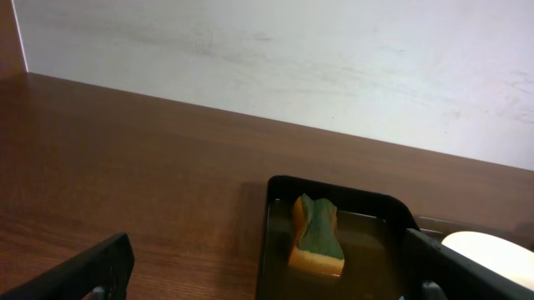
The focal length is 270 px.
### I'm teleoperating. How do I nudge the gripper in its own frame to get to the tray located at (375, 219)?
right 152 mm, down 183 mm and forward 229 mm

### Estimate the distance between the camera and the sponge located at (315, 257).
~279 mm

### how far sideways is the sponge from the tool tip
right 50 mm

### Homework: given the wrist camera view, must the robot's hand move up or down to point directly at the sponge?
down

